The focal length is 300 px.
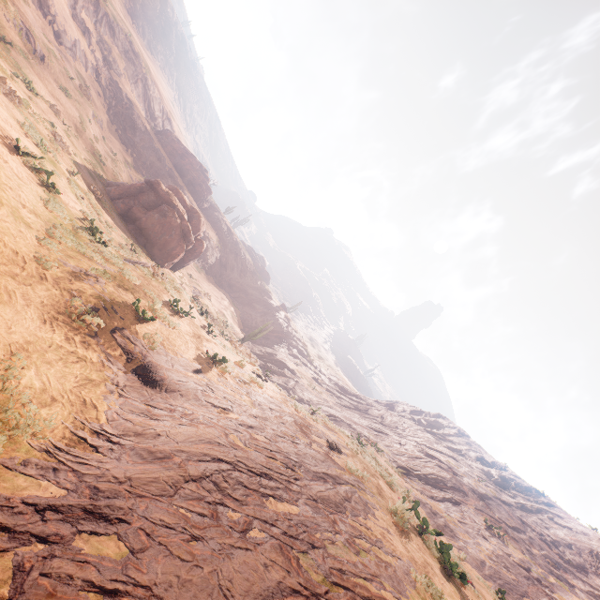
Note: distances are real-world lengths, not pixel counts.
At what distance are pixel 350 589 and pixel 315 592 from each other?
621 millimetres

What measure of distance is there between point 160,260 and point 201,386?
1946 centimetres

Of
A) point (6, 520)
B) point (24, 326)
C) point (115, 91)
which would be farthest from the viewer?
point (115, 91)

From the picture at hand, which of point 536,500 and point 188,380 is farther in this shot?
point 536,500

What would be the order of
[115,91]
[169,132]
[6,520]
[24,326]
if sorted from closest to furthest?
1. [6,520]
2. [24,326]
3. [115,91]
4. [169,132]

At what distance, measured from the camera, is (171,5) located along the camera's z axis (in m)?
70.4

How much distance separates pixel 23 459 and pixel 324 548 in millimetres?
4430

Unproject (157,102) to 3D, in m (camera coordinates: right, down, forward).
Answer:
(-25.62, -35.60, 54.12)

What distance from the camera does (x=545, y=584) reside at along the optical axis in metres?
15.1

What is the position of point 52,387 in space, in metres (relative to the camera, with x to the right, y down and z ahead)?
(-4.42, 1.57, 5.36)

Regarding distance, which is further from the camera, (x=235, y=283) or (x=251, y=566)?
(x=235, y=283)

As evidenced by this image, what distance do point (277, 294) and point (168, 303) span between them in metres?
64.3

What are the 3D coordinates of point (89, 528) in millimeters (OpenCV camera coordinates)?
(-2310, 2506, 3293)

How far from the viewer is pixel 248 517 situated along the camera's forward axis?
4.58 meters

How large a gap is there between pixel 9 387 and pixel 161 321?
5.38m

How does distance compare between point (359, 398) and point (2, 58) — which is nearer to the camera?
point (2, 58)

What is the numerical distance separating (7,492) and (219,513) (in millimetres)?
2536

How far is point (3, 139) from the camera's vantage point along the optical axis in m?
9.89

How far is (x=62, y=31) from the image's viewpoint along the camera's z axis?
31656mm

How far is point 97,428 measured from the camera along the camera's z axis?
541cm

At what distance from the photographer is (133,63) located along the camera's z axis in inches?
1866

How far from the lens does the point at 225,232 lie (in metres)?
58.3

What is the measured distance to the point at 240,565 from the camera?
373 centimetres
